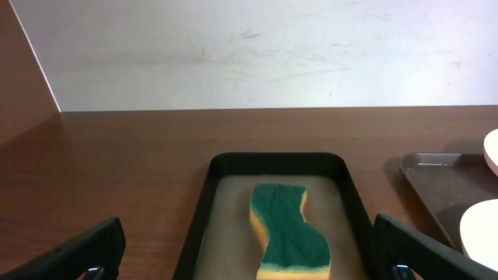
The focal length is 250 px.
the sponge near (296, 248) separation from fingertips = 17 centimetres
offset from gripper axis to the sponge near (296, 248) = right 5 centimetres and down 13 centimetres
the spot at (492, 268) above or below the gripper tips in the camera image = below
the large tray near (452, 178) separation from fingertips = 40 centimetres
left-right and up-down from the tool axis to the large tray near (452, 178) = right 30 centimetres and down 14 centimetres
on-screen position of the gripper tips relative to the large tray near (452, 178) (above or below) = below
